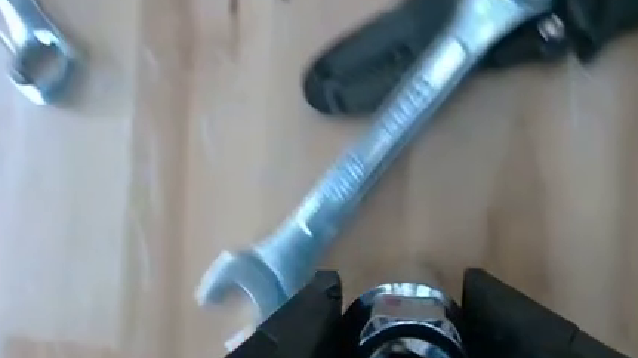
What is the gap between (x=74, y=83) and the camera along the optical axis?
0.163 m

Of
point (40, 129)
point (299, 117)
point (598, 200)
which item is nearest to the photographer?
point (598, 200)

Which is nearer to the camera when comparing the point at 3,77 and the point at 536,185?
the point at 536,185

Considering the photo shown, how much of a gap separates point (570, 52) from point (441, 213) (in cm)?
5.5

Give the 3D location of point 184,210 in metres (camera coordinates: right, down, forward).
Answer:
(-0.041, 0.010, 0.151)

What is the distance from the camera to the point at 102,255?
15.6cm

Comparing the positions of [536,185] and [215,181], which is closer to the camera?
[536,185]

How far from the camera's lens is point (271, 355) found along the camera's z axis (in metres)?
0.065

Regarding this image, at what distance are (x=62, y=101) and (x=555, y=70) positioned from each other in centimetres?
15.1

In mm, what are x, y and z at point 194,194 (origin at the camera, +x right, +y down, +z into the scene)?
(-38, 5, 151)

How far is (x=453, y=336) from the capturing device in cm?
7.6

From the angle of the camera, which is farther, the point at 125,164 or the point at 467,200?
the point at 125,164

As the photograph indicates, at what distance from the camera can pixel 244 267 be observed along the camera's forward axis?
0.144m

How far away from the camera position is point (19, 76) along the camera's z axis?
6.31 inches

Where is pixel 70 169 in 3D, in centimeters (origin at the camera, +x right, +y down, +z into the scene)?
(-7.9, -0.3, 16.2)

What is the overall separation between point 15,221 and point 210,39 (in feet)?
0.287

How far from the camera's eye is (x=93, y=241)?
157 millimetres

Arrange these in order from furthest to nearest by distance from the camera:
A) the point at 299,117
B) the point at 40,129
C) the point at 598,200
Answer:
the point at 40,129 → the point at 299,117 → the point at 598,200

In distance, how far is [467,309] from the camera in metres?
0.092

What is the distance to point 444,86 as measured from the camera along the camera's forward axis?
0.410ft

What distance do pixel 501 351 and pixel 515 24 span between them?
0.086m

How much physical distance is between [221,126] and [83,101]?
48mm

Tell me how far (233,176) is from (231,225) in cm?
1.5
